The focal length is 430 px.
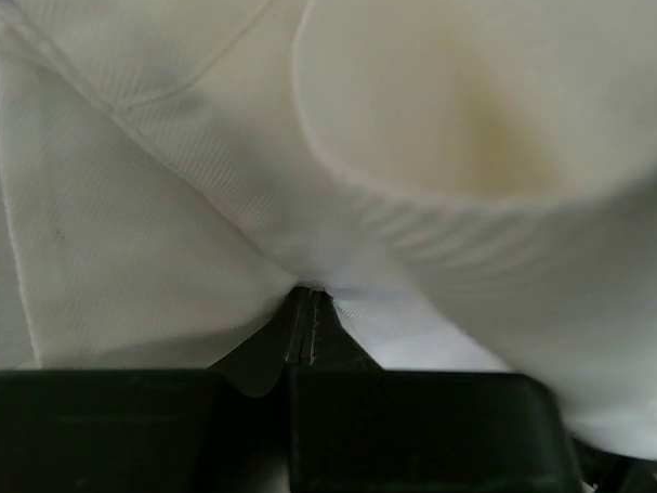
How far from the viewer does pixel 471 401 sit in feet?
0.106

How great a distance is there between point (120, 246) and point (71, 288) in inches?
0.55

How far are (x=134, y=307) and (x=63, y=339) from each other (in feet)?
0.054

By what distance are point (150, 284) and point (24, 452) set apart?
0.077 m

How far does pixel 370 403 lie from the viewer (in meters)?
0.032

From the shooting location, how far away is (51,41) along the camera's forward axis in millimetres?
79

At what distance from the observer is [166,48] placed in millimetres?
86

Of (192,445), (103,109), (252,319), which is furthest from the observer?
(252,319)

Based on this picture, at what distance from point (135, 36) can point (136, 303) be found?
0.194 feet

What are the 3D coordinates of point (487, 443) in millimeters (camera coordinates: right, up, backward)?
(12, -14, -30)

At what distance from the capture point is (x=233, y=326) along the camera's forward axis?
0.117 m

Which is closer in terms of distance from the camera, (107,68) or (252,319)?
(107,68)

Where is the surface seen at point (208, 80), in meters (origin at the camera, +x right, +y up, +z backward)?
(-0.026, 0.035, -0.091)

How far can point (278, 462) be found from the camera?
0.204ft

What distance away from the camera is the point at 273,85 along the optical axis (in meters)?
0.096

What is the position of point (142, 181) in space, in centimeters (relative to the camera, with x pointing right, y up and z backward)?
(-4.4, 1.5, -9.9)

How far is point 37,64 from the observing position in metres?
0.081

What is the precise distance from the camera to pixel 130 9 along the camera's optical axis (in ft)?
0.266

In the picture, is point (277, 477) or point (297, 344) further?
point (297, 344)

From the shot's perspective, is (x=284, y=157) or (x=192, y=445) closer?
(x=192, y=445)

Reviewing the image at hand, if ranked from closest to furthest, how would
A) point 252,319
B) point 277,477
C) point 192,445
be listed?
point 192,445 → point 277,477 → point 252,319

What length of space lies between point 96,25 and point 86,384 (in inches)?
2.95

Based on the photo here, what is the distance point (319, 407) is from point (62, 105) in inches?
3.41
